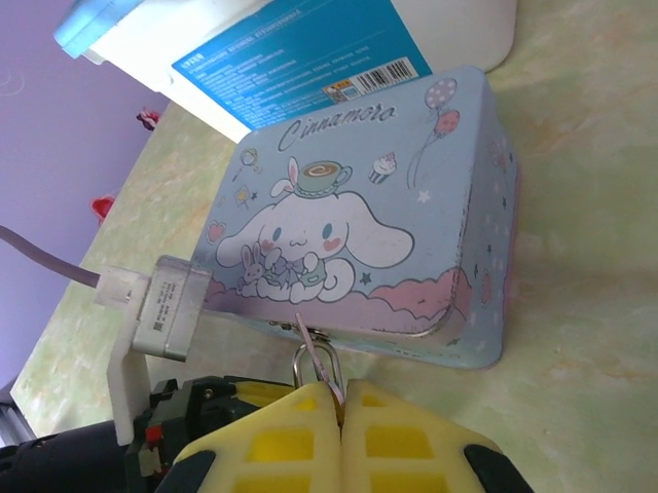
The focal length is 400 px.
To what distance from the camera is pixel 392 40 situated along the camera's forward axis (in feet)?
0.841

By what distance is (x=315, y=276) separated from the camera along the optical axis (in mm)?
185

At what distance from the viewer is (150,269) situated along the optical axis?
0.441 metres

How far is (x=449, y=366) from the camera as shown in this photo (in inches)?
7.91

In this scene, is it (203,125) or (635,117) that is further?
(203,125)

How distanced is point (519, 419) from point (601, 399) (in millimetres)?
34

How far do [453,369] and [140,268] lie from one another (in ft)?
1.246

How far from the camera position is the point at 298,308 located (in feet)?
0.596

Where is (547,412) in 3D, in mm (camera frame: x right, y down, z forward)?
(94, 72, 172)

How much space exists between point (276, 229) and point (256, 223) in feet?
0.061

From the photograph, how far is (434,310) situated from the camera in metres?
0.142

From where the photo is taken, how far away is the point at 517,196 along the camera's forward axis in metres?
0.219

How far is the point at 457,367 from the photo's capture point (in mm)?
198

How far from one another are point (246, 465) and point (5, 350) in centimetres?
69.7

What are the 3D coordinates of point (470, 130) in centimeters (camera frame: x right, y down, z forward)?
(5.7, -4.8, 16.5)

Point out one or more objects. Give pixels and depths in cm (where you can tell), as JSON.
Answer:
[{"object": "cartoon tin", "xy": [340, 205], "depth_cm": 19.4}, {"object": "key", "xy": [333, 383]}]

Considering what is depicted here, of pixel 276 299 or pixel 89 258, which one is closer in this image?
pixel 276 299

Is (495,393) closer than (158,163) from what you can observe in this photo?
Yes
